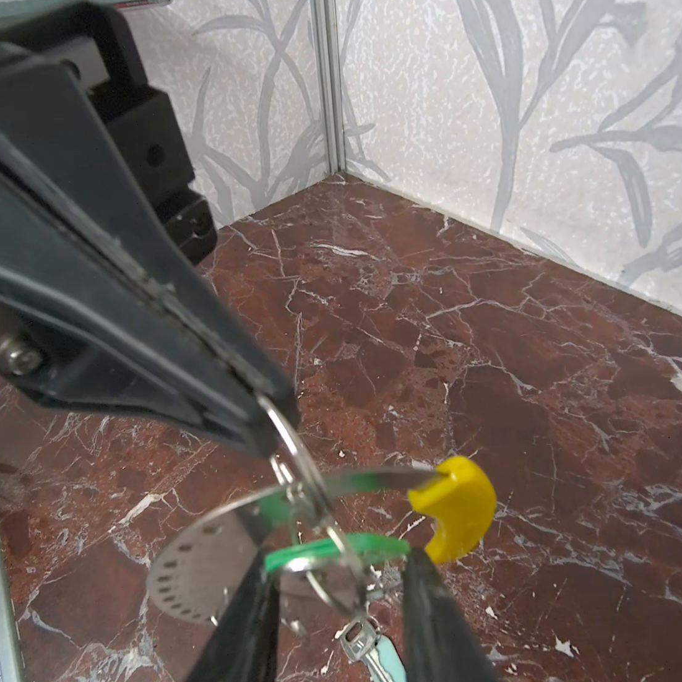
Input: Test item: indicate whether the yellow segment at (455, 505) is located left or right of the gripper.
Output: Should be right.
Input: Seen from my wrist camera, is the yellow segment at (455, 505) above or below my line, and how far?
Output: Move 0.9 cm up.
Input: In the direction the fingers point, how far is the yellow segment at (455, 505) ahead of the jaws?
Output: 0.7 cm in the pointing direction.
